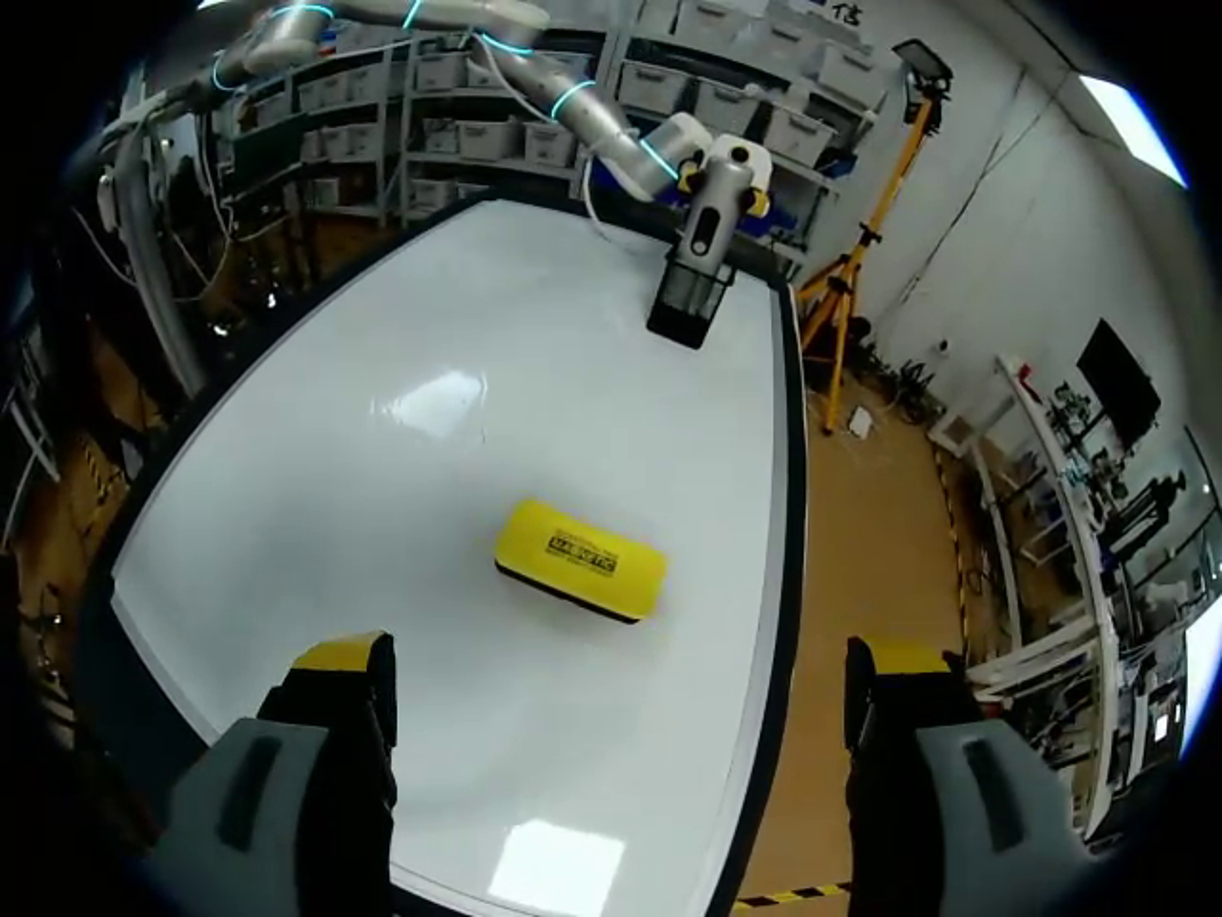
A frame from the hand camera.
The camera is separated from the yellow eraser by 25.6 centimetres.
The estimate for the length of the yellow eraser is 10.9 centimetres.
